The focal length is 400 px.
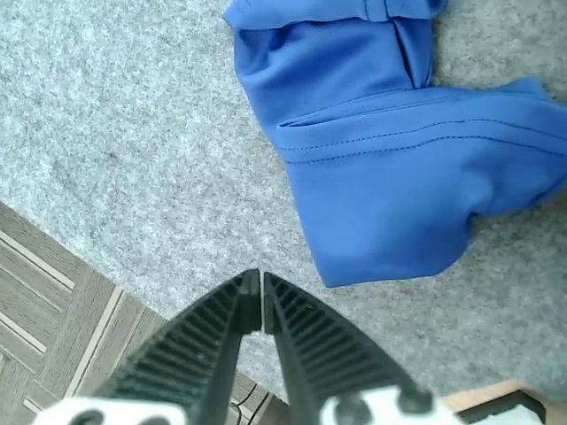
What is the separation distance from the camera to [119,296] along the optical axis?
1090 millimetres

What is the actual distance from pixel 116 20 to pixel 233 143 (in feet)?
0.363

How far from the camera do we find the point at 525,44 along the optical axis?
19.6 centimetres

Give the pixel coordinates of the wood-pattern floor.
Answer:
(53, 301)

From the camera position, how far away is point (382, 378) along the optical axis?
0.273 feet

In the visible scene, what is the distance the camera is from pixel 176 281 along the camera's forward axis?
0.265 metres

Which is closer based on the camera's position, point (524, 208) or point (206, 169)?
point (524, 208)

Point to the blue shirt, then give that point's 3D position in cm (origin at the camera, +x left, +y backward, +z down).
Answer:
[390, 177], at (-4.8, -17.8, -1.6)

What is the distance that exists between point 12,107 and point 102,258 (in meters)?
0.126

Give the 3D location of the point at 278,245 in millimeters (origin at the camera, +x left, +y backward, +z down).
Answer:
(2, -242, 20)

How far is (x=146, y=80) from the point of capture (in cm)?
25.4

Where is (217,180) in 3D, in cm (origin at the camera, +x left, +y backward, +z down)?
(4.0, -24.8, -2.1)

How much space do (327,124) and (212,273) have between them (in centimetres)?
12.7

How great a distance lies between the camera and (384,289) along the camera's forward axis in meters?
0.228

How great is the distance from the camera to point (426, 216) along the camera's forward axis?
168 millimetres

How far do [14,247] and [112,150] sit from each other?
1124 mm

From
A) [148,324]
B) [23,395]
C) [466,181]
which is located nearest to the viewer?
[466,181]

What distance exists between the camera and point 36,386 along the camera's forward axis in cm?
119.3

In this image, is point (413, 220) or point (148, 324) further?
point (148, 324)
